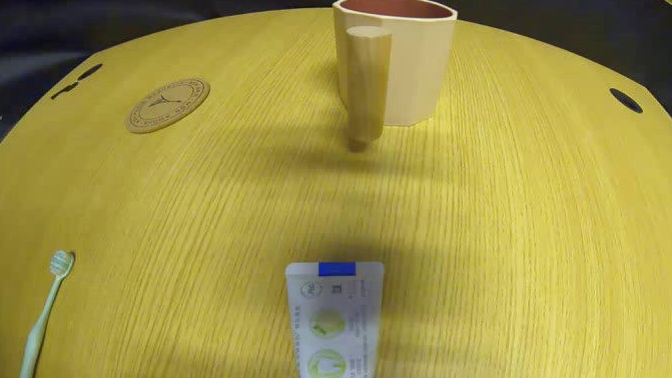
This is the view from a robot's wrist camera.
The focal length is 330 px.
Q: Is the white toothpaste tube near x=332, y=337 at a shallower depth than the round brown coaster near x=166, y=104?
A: yes
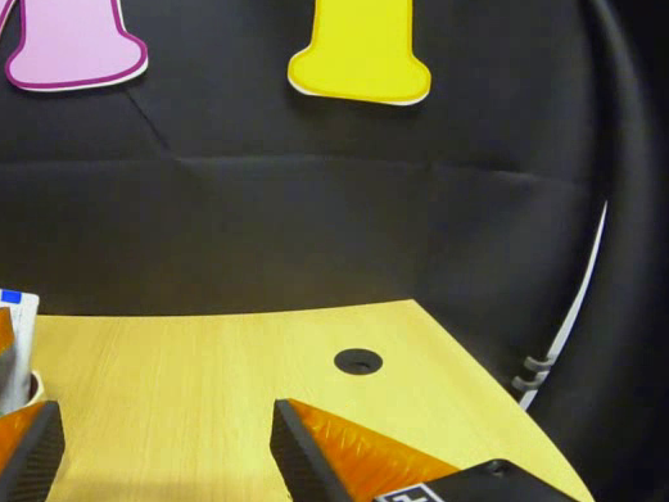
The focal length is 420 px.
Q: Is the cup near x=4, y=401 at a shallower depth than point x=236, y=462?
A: yes
